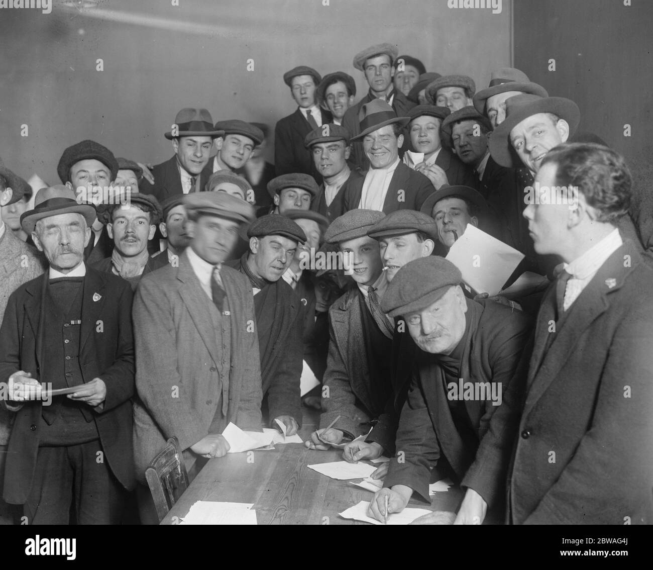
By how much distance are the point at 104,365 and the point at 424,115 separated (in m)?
2.94

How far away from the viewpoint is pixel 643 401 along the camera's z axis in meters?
2.06

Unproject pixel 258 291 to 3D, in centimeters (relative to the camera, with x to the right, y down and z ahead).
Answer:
(-43, 4, 438)

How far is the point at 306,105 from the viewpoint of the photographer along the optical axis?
638cm

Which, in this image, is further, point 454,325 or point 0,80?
point 0,80

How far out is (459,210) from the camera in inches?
164

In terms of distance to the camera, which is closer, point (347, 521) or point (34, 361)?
point (347, 521)

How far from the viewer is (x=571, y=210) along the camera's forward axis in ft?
7.38

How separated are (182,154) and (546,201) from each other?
12.5 feet

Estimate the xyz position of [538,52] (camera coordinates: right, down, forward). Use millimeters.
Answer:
(1837, -2021, 5902)

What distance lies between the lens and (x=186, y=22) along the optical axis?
7.34 m

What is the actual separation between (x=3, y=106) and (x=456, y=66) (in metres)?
4.91

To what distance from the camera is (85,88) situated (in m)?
7.35

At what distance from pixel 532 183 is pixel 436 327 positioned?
1.47 m

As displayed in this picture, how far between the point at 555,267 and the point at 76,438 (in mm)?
2627

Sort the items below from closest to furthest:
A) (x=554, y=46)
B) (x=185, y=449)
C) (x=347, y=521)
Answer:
(x=347, y=521)
(x=185, y=449)
(x=554, y=46)

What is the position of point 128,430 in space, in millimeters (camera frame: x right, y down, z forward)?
(-1099, 806, 3781)

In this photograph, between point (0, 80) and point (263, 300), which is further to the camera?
point (0, 80)

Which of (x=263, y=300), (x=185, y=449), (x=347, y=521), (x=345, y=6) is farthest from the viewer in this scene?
(x=345, y=6)

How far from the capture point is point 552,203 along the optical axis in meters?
2.29

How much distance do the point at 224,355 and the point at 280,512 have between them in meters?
1.50

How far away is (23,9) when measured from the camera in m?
7.29

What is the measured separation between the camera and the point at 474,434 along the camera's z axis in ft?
9.47
